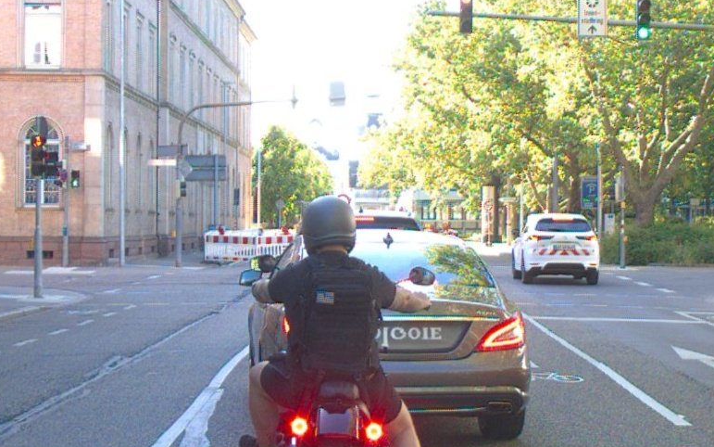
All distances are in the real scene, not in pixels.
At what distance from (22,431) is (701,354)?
30.4ft

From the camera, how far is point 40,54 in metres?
48.8

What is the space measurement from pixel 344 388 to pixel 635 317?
19.0m

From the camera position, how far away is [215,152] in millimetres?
78216

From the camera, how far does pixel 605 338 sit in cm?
1994

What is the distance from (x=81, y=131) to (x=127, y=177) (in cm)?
560

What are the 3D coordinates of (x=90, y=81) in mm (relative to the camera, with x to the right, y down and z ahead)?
(-8565, -4362, 48395)

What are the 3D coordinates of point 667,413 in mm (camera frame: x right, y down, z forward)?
(2534, 1473, 12155)

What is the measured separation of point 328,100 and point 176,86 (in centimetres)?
1384

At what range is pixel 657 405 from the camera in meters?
12.6

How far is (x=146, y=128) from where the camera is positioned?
189 ft

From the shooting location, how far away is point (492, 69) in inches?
2764

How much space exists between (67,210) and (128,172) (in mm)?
5899

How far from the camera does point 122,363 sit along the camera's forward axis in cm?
1676

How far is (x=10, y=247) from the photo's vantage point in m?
48.4

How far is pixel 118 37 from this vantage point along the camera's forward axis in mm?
51490

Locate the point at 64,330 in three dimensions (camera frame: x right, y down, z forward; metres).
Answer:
(-4.20, 1.47, 21.64)
